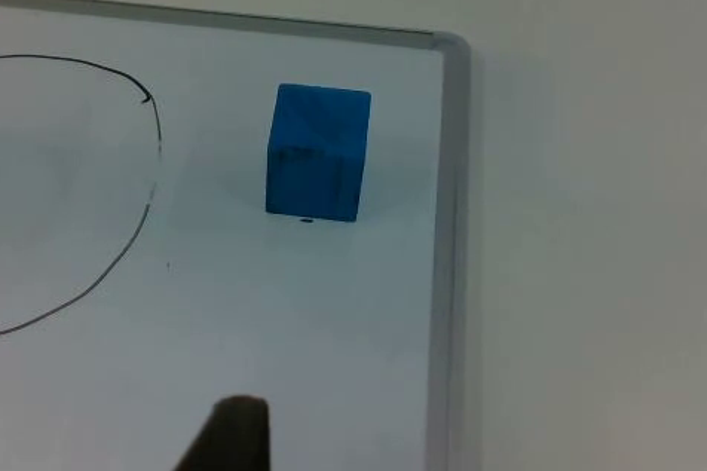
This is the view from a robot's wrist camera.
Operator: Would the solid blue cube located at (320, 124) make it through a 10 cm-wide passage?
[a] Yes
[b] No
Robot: a
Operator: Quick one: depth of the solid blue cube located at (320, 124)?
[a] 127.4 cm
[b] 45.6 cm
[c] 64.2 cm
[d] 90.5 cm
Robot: b
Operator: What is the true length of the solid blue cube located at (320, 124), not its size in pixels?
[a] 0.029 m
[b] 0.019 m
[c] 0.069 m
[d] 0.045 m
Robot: c
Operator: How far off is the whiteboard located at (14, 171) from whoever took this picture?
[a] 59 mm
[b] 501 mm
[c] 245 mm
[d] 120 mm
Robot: b
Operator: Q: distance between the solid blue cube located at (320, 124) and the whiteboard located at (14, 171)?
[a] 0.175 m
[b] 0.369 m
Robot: a
